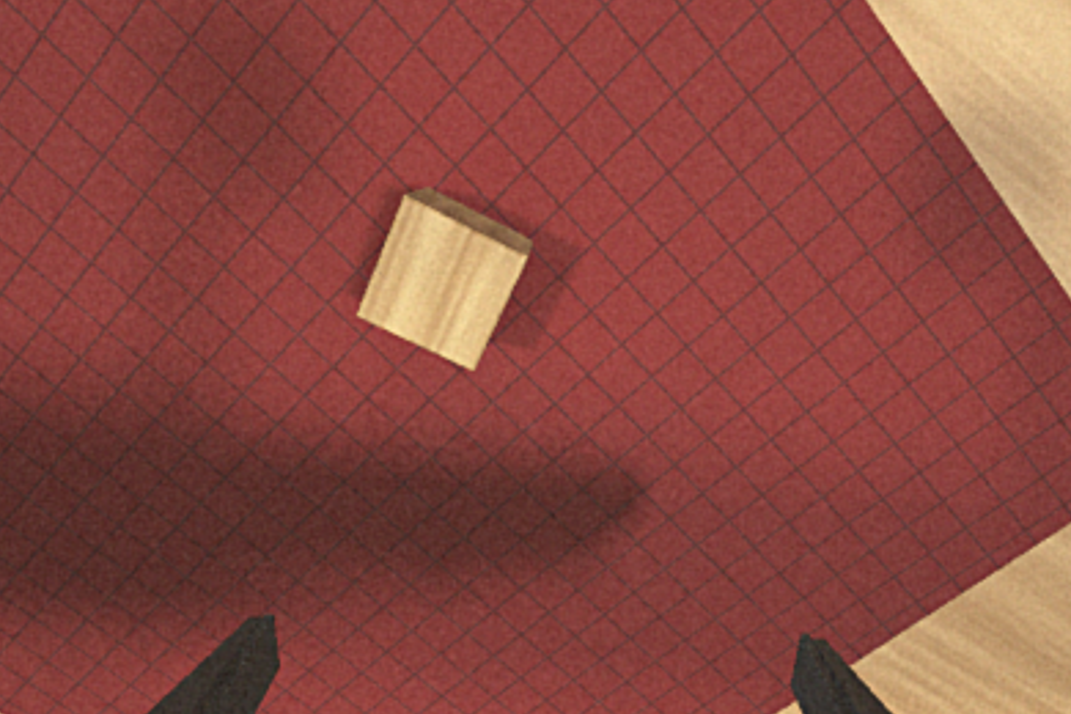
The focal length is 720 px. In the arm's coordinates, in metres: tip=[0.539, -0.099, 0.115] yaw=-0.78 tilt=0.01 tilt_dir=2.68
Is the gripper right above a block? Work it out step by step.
Block: at (443, 275)
Where the gripper would land: (547, 473)
Offset right in the image: about -0.027 m
Offset up in the image: about 0.066 m
Image right, in the arm's axes = (cos(yaw), sin(yaw)) = (cos(-0.78), sin(-0.78)) = (0.711, -0.703)
Image up, in the arm's axes = (-sin(yaw), cos(yaw)) = (0.703, 0.711)
Move = offset right * image right + offset up * image up = -0.027 * (0.711, -0.703) + 0.066 * (0.703, 0.711) = (0.027, 0.066) m
Target = tip + move = (0.539, -0.099) + (0.027, 0.066) = (0.566, -0.033) m
Distance to move = sqrt(0.027^2 + 0.066^2) = 0.071 m
Lined up (within 0.02 m)? 0.071 >= 0.02, so no
